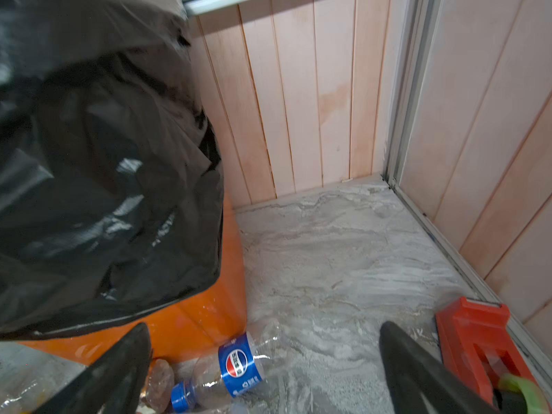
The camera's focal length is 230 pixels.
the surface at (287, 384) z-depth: 31 cm
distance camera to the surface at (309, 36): 40 cm
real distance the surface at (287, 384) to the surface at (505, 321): 26 cm
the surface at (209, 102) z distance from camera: 44 cm
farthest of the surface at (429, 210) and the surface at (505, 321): the surface at (429, 210)
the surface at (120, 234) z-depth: 14 cm
